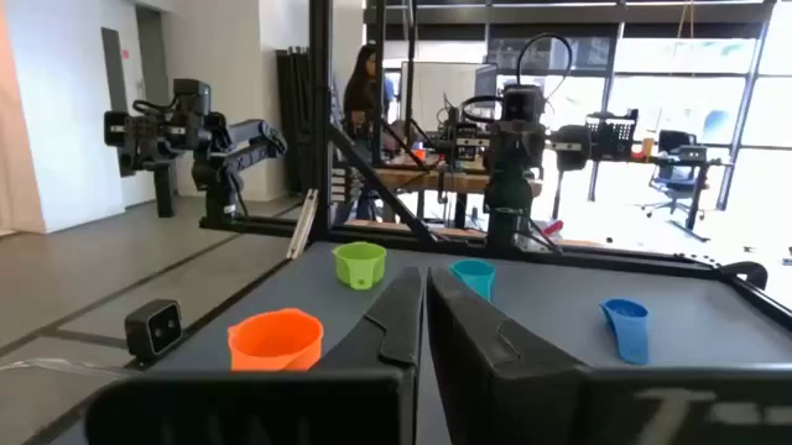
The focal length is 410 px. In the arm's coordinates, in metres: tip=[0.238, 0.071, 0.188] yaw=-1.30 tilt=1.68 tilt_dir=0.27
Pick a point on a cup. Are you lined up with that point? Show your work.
Cup: pixel (276, 339)
Spot straight below the gripper: below the picture
Offset right in the picture ≈ -0.120 m
Offset up in the picture ≈ 0.265 m
Picture right, in the arm's axes = (cos(yaw), sin(yaw)) = (cos(-1.30), sin(-1.30)) = (0.267, -0.964)
Picture up, in the arm's axes = (-sin(yaw), cos(yaw)) = (0.964, 0.267)
Move = offset right * picture right + offset up * picture up = -0.120 * (0.267, -0.964) + 0.265 * (0.964, 0.267) = (0.223, 0.186) m
Target = tip + move = (0.238, 0.071) + (0.223, 0.186) = (0.461, 0.257) m
Length of the move = sqrt(0.223^2 + 0.186^2) = 0.290 m
Lined up (within 0.02 m)? 0.290 >= 0.02, so no
